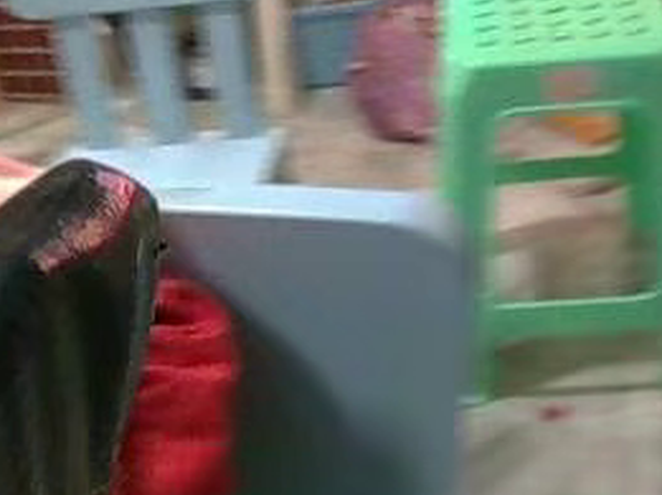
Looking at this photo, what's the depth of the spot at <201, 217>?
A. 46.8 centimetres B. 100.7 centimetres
A.

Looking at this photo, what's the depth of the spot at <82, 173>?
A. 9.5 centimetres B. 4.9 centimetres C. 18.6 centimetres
A.

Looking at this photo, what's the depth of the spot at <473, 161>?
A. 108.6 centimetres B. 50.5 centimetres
A.

